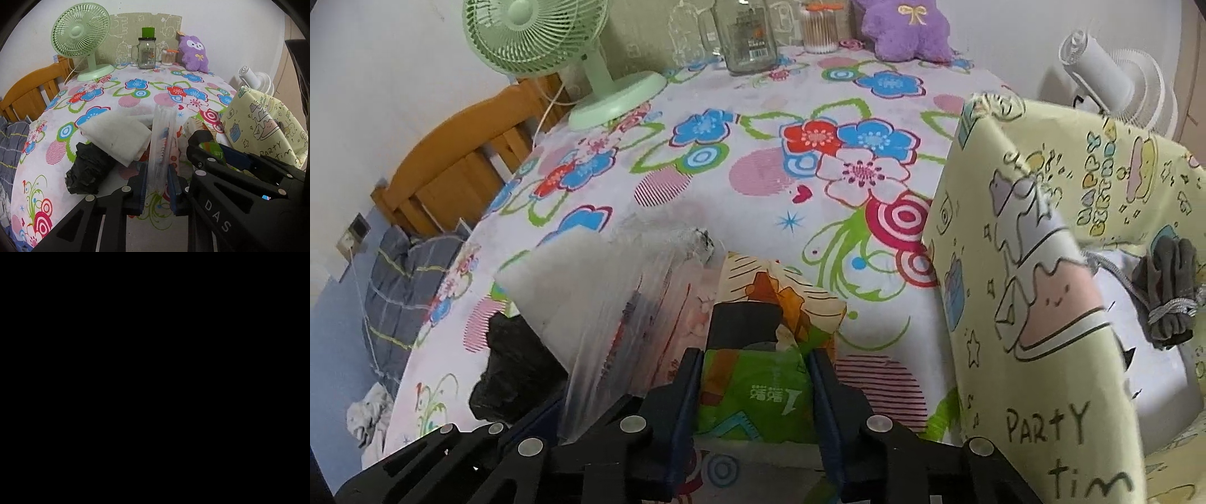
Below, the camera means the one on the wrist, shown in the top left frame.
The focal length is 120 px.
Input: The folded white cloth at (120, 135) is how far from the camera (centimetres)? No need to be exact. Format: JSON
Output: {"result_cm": 14}
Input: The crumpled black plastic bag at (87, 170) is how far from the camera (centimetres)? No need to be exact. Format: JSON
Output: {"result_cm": 12}
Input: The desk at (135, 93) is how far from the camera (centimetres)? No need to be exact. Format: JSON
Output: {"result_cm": 30}
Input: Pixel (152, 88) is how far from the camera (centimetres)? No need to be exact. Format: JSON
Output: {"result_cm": 32}
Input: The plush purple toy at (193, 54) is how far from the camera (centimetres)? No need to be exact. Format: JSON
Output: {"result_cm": 42}
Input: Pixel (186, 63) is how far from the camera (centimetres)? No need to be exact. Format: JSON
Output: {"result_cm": 46}
